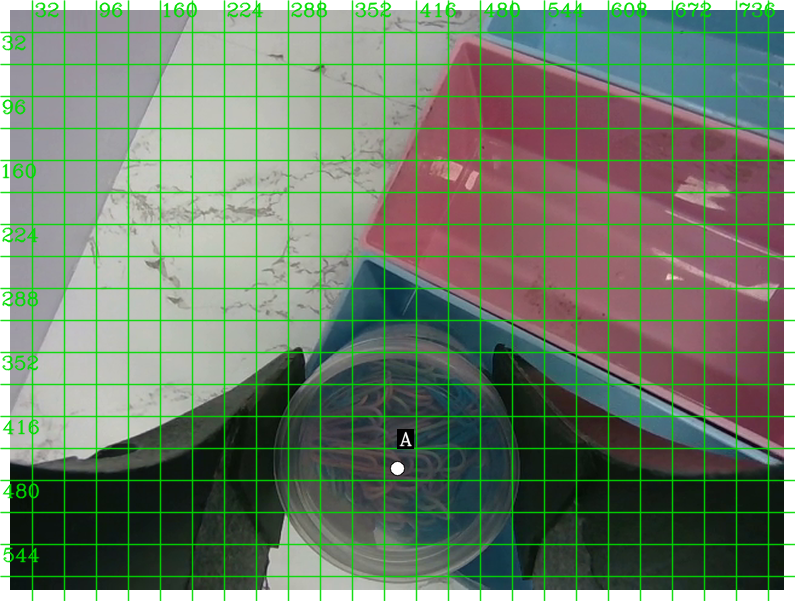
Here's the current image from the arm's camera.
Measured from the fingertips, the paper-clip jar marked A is 4.1cm away.
